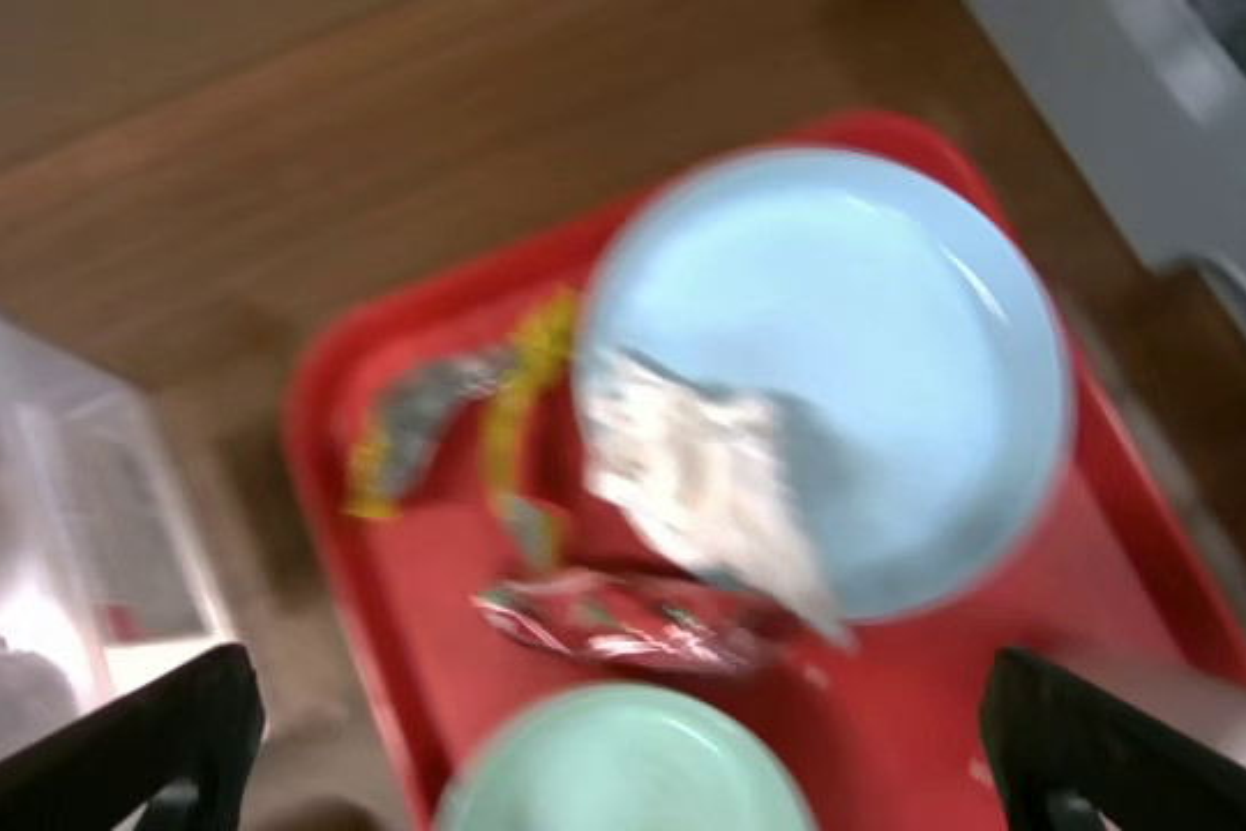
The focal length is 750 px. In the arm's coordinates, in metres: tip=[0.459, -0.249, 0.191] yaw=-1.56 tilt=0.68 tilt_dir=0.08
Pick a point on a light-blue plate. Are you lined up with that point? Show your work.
Light-blue plate: pixel (806, 280)
Spot straight below the gripper: (646, 622)
Gap right in the picture ≈ 0.063 m
Gap up in the picture ≈ 0.134 m
Picture right, in the arm's axes = (cos(yaw), sin(yaw)) = (cos(-1.56), sin(-1.56)) = (0.011, -1.000)
Picture up, in the arm's axes = (-sin(yaw), cos(yaw)) = (1.000, 0.011)
Move = gap right * picture right + gap up * picture up = 0.063 * (0.011, -1.000) + 0.134 * (1.000, 0.011) = (0.135, -0.062) m
Goal = tip + move = (0.459, -0.249) + (0.135, -0.062) = (0.594, -0.311) m
Length of the move = sqrt(0.135^2 + (-0.062)^2) = 0.149 m
Lined up (within 0.02 m)? 0.149 >= 0.02, so no
